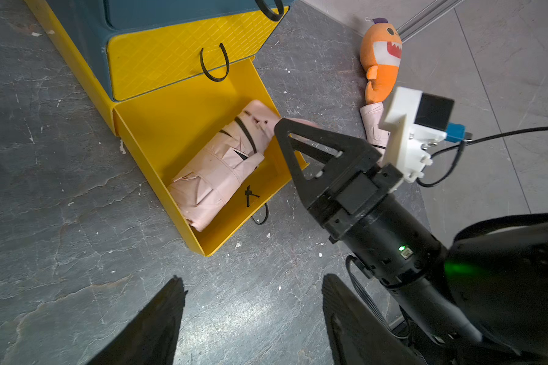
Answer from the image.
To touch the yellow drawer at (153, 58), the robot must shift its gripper 75 mm to the left, 91 mm up and 112 mm forward.
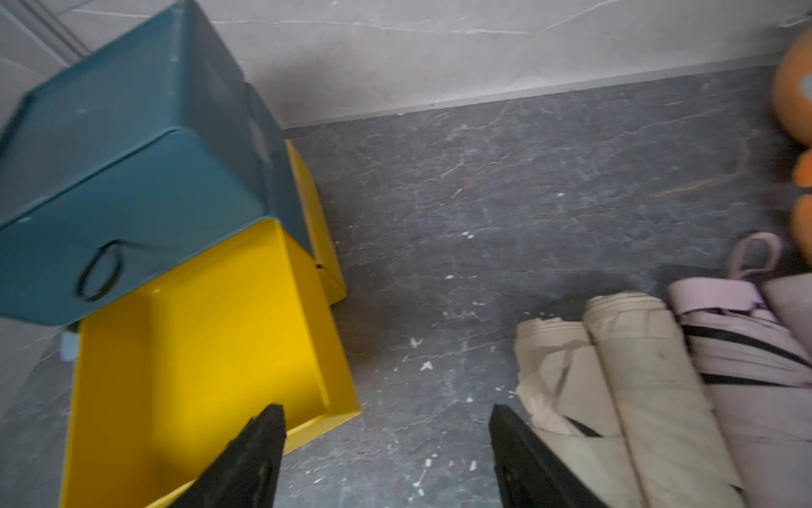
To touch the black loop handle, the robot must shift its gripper 184 mm to the left, 12 mm up and 103 mm forward.
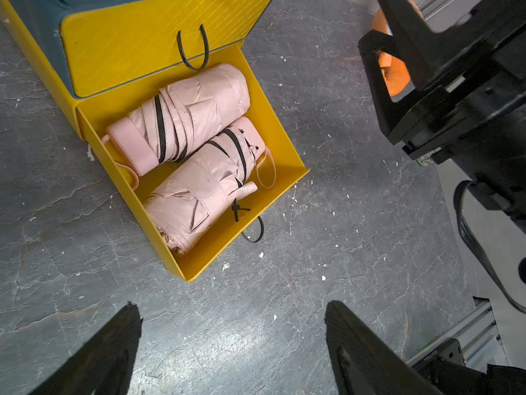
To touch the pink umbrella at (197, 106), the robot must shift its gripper 37 mm to the left, 47 mm up and 196 mm forward.
